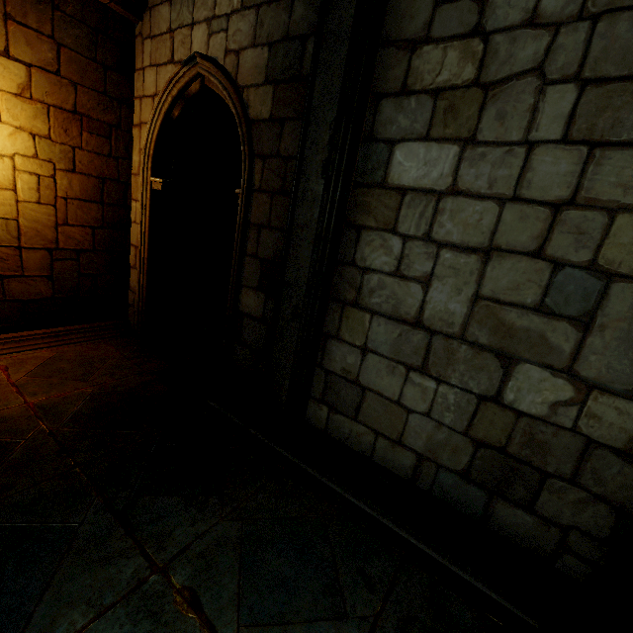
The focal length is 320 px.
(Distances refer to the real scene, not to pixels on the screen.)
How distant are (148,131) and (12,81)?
140cm

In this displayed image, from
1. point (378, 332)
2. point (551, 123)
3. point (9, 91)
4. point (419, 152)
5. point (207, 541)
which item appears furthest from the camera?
point (9, 91)

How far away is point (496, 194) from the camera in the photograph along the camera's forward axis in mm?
2295

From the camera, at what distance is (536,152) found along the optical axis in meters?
2.13

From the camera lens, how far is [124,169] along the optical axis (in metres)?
4.80

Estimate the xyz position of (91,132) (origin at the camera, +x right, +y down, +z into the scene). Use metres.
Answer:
(-3.09, -2.53, 4.34)

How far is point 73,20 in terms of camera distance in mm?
3883

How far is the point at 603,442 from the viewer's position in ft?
6.98

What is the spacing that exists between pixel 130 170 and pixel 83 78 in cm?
114

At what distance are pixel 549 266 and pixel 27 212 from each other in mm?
5712

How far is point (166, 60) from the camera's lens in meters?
4.13

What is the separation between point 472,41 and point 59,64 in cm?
473

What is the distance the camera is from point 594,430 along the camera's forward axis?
2.15m

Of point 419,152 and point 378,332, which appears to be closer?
point 419,152

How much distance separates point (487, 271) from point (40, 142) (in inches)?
210

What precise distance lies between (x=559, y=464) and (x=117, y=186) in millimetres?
6172

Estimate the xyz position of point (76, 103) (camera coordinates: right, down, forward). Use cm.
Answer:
(-313, -279, 414)

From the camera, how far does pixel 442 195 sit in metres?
2.49

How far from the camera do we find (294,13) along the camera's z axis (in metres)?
2.99

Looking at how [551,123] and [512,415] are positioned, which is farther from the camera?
[512,415]

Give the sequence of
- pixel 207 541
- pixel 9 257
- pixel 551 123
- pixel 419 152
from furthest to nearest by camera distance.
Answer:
pixel 9 257, pixel 419 152, pixel 207 541, pixel 551 123

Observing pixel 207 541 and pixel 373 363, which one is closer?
pixel 207 541

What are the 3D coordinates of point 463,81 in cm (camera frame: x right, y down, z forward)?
(107, -172, 232)
